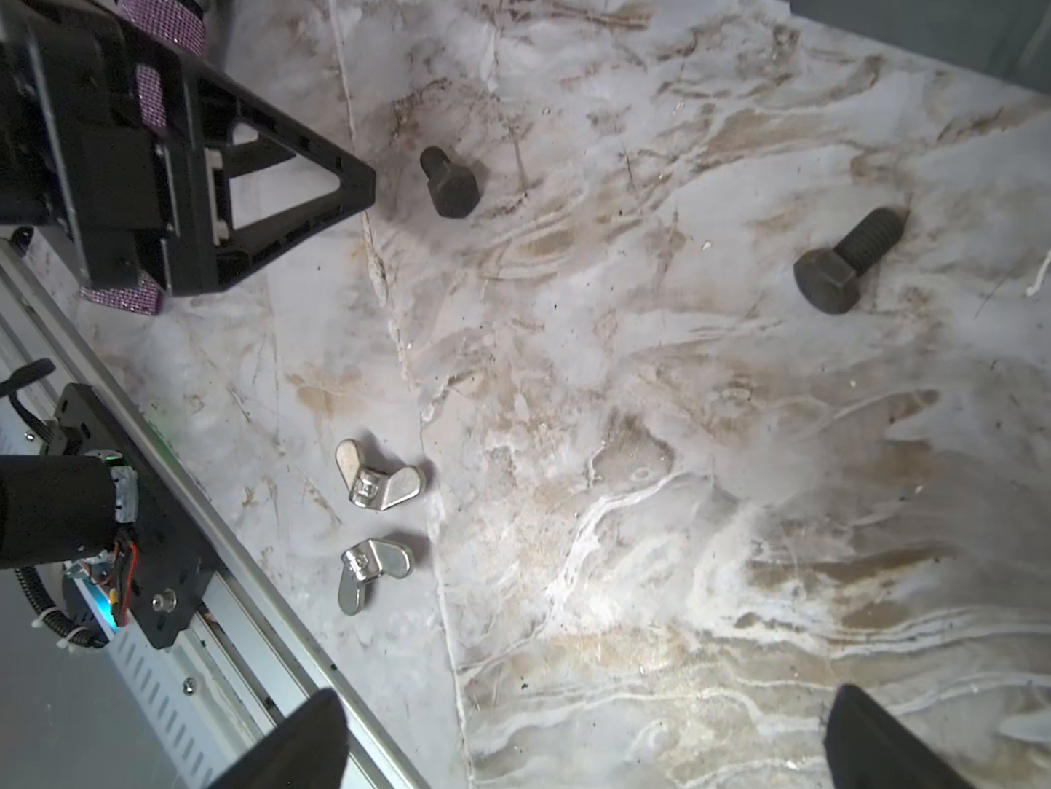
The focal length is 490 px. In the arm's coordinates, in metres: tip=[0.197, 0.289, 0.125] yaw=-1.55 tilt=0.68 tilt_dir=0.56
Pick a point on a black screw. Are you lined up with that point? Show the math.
Black screw: pixel (828, 271)
Going straight down, the gripper lands at: (695, 601)
Gap right in the picture ~ 0.050 m
Gap up in the picture ~ 0.109 m
Picture right, in the arm's axes = (cos(yaw), sin(yaw)) = (cos(-1.55), sin(-1.55)) = (0.021, -1.000)
Picture up, in the arm's axes = (-sin(yaw), cos(yaw)) = (1.000, 0.021)
Move = gap right * picture right + gap up * picture up = 0.050 * (0.021, -1.000) + 0.109 * (1.000, 0.021) = (0.110, -0.048) m
Goal = tip + move = (0.197, 0.289) + (0.110, -0.048) = (0.307, 0.241) m
Length of the move = sqrt(0.110**2 + (-0.048)**2) = 0.120 m
Lined up (within 0.02 m)? 0.120 >= 0.02, so no
